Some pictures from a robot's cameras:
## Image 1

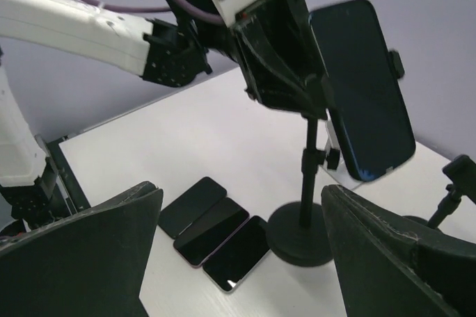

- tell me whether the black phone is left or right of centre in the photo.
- right
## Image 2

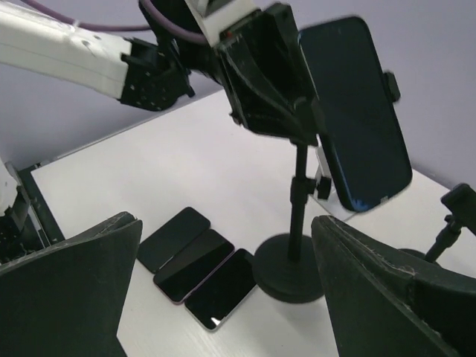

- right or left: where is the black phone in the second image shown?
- right
